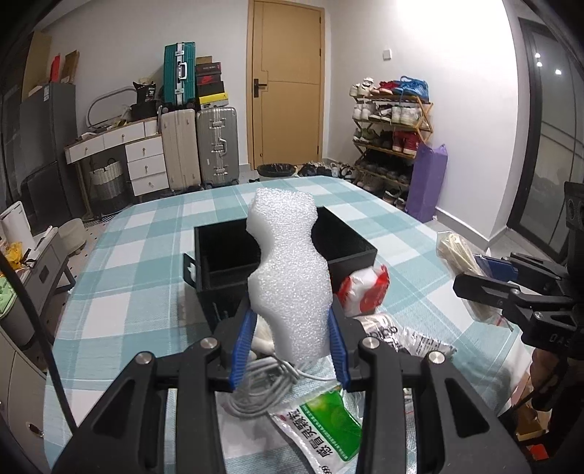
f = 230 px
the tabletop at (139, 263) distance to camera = 30.5 cm.
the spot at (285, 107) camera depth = 222.2 cm.
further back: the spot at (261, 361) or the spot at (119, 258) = The spot at (119, 258).
